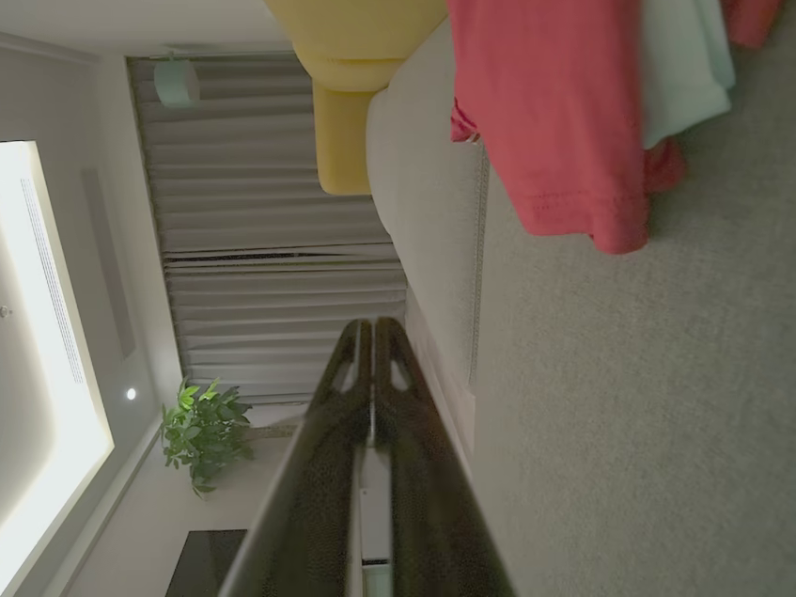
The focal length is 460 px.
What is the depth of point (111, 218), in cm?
358.0
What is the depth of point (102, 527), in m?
2.976
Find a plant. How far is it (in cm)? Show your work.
Pixel: (202, 431)
Edge pixels: (166, 462), (239, 402)
Apparent span = √((239 - 166)² + (462 - 402)²) = 94 px
Physical span ≈ 65.3 cm
Depth = focal length · physical span / apparent span = 460 · 65.3 / 94 = 319.6 cm
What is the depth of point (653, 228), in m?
0.168
